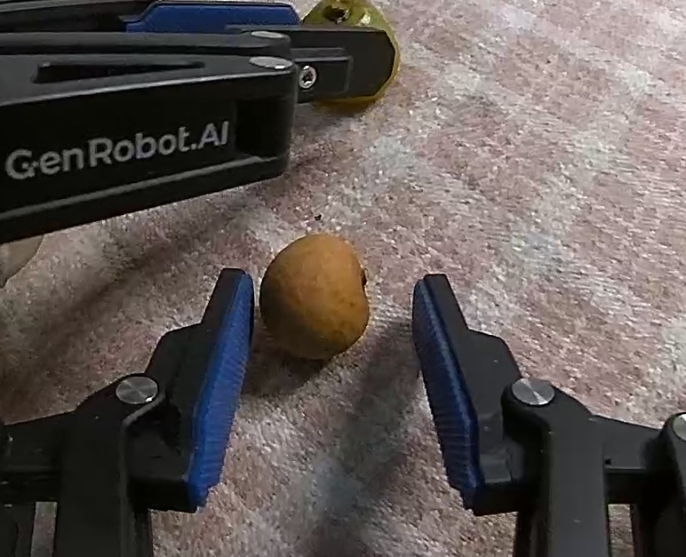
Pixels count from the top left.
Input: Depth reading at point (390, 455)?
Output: Roughly 12.1 centimeters from the viewpoint.
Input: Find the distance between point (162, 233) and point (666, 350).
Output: Roughly 14.1 centimeters.
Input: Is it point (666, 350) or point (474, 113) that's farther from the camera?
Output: My answer is point (474, 113).
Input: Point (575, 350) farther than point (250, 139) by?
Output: Around 4.5 centimeters, I think.
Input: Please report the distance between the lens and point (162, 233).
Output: Looks like 15.3 centimeters.
